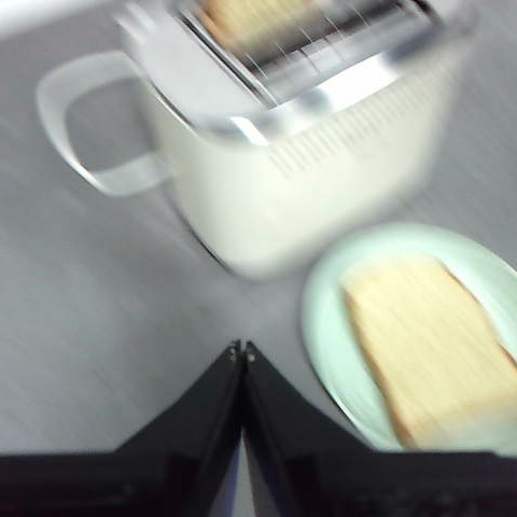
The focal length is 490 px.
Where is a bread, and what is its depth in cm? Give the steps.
Location: (450, 382)
Endpoints: (406, 256), (478, 434)
Span in pixels = √((478 - 406)² + (434 - 256)²) = 192 px
Actual span ≈ 16.2 cm
Distance = focal length × actual span / span in pixels = 490 × 16.2 / 192 = 41.3 cm
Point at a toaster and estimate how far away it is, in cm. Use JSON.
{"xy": [292, 135], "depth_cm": 32.4}
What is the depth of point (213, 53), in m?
0.356
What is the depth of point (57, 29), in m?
0.704
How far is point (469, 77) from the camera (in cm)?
60.6
